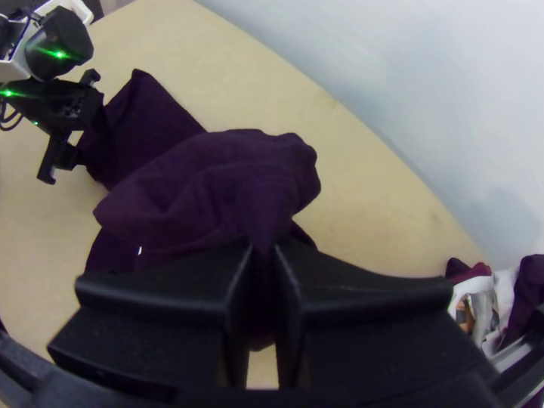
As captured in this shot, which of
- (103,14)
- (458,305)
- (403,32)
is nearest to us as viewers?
(458,305)

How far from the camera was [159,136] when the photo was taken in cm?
35.7

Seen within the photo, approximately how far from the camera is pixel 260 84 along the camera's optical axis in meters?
0.439

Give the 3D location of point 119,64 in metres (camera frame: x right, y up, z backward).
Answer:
(-0.314, 0.275, -0.404)

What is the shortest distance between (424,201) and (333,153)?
0.658ft

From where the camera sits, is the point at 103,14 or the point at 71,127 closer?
the point at 71,127

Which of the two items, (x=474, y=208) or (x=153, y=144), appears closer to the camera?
(x=153, y=144)

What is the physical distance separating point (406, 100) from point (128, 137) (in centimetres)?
48.1

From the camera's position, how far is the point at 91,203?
0.326m

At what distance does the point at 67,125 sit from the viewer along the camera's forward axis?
0.762ft

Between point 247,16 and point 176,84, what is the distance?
0.253 m

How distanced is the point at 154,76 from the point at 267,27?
10.60 inches

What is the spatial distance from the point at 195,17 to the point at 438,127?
583 mm

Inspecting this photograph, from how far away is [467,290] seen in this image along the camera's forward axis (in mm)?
283

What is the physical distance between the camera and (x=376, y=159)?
1.422ft

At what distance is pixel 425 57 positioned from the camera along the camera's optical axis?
1.022 feet

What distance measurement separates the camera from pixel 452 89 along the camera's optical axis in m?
0.316

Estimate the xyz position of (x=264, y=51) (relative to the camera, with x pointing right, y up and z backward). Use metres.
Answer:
(-0.015, 0.312, -0.469)

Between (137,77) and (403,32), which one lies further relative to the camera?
(137,77)

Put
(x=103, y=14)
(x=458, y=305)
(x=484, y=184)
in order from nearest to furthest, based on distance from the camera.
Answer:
(x=458, y=305), (x=484, y=184), (x=103, y=14)

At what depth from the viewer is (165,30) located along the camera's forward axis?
0.450 m

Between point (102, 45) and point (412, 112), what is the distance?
0.679 metres

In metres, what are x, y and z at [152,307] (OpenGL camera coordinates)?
(-0.020, -0.018, -0.038)
